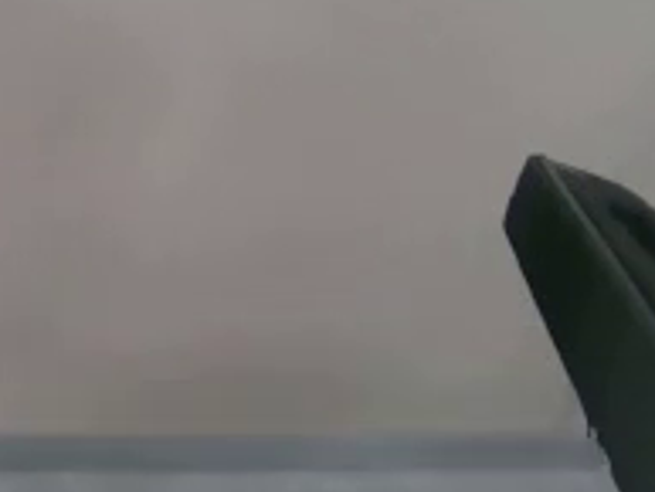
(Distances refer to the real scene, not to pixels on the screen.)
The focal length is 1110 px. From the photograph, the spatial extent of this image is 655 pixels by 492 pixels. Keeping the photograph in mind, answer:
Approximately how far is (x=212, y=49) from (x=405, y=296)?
0.772ft

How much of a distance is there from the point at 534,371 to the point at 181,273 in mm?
271

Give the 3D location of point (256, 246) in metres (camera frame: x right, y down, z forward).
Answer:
(-0.045, -0.001, 0.664)

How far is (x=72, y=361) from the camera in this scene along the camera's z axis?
0.709 m

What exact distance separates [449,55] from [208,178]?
0.461 ft

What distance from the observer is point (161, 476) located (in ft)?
2.856

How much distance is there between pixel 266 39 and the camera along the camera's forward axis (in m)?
0.559

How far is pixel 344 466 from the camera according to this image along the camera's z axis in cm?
91.4

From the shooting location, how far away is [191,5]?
536mm

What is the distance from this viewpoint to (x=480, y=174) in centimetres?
65.7

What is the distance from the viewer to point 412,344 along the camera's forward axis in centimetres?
76.1

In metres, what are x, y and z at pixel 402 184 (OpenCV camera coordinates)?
(0.038, -0.035, 0.651)

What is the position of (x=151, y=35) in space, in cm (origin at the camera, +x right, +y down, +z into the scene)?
(-8.8, -10.5, 54.1)

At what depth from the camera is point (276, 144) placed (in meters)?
0.611

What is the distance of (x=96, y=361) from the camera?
2.341 ft
